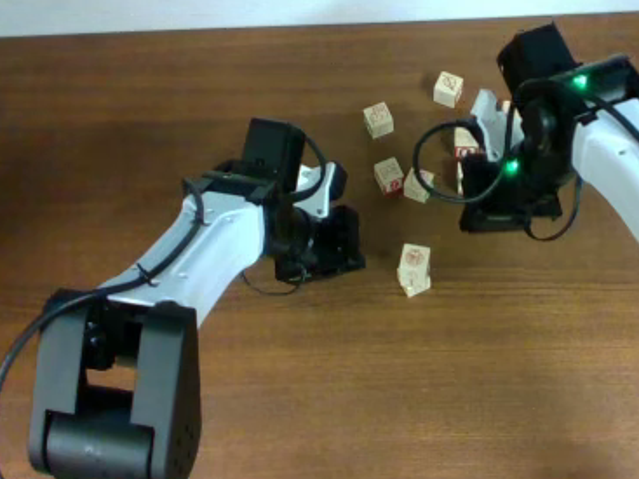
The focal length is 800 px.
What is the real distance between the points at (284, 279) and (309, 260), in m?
0.053
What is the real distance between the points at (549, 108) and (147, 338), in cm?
34.1
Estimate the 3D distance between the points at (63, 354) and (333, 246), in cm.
37.5
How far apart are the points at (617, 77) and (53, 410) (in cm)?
46.3
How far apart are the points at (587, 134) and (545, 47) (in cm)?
13.4
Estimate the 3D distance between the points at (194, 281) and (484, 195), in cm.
30.5
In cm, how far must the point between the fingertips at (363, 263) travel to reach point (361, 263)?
1.3
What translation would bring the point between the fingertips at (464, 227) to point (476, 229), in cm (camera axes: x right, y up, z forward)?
1.0, -0.3, -4.0
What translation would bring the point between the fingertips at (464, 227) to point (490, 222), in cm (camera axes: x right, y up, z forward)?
1.9, 0.1, -9.3
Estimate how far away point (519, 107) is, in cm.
71.6
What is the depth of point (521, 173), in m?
0.725
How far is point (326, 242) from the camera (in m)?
0.828
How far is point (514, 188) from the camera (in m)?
0.740
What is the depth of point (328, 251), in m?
0.834
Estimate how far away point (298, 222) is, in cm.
79.1
